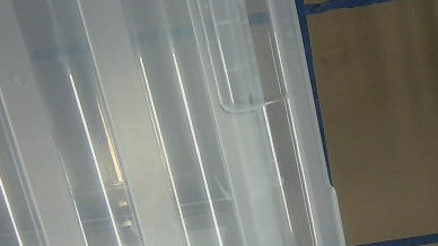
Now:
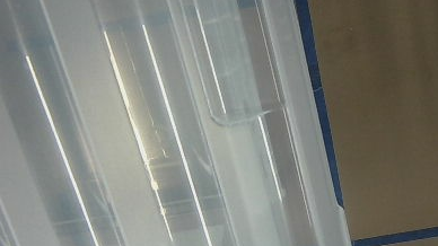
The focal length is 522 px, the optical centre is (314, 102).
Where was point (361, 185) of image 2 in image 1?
[355, 192]
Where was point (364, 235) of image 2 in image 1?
[356, 242]
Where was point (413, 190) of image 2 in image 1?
[403, 197]
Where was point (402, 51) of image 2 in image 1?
[393, 67]
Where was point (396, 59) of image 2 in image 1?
[387, 74]
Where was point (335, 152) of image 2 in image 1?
[331, 160]
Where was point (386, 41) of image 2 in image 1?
[378, 58]
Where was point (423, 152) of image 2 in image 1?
[412, 162]
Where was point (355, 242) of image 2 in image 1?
out of view
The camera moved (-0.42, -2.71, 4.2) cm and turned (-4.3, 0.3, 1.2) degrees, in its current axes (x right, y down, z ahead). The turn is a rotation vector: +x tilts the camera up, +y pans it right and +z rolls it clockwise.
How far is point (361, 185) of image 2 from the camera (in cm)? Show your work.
Same point in image 1: (355, 192)
Lens distortion: small
Corrected for the turn = (355, 192) rotated by (4.3, -0.3, -1.2) degrees = (353, 151)
Disparity in y = 151 - 185 = -34 px
Pixels from centre = 151 - 102 = 49 px
Depth = (focal length * move down - pixels from centre * move ahead) / disparity = (522 * (-2.71) - 49 * 4.2) / (-34) = (-1414.62 - 205.8) / (-34) = -1620.42 / (-34) = 47.7 cm
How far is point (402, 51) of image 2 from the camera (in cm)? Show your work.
Same point in image 1: (393, 67)
Lens distortion: small
Corrected for the turn = (393, 67) rotated by (4.3, -0.3, -1.2) degrees = (390, 26)
Disparity in y = 26 - 51 = -25 px
Pixels from centre = 26 - 102 = -76 px
Depth = (focal length * move down - pixels from centre * move ahead) / disparity = (522 * (-2.71) - (-76) * 4.2) / (-25) = (-1414.62 - (-319.2)) / (-25) = -1095.42 / (-25) = 43.8 cm
